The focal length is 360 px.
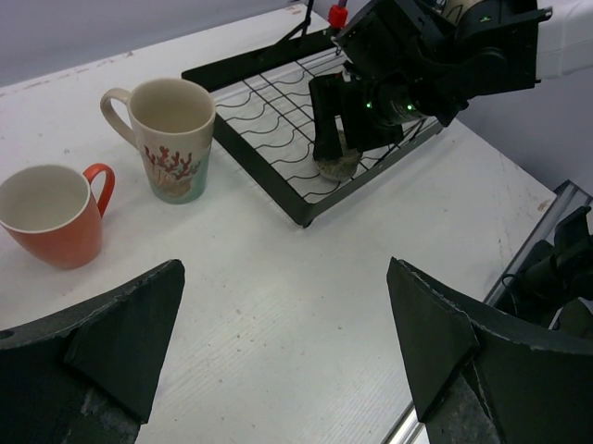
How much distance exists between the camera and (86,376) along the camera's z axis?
0.079 meters

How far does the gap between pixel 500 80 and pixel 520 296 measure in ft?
1.123

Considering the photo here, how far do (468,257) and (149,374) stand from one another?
528 millimetres

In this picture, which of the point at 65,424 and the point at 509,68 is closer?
the point at 65,424

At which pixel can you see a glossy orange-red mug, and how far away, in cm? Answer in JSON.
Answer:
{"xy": [51, 217], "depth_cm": 38.5}

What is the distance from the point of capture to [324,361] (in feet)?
1.367

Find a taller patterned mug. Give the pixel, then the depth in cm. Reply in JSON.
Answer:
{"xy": [174, 139], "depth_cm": 37.7}

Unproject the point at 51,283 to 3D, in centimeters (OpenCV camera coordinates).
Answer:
(-27.8, 6.5, 39.6)

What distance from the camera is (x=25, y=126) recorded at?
497mm

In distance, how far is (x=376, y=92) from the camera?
1.229ft

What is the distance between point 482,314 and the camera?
0.086 m

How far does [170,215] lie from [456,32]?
38.2 centimetres

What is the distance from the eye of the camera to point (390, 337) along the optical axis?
450mm

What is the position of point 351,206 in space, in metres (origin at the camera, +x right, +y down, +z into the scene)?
(0.075, -0.027, 0.548)

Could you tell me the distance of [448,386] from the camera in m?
0.092

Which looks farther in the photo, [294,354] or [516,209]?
[516,209]

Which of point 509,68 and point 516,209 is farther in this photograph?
point 516,209

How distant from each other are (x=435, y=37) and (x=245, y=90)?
361 millimetres

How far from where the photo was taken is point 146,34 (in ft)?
2.184
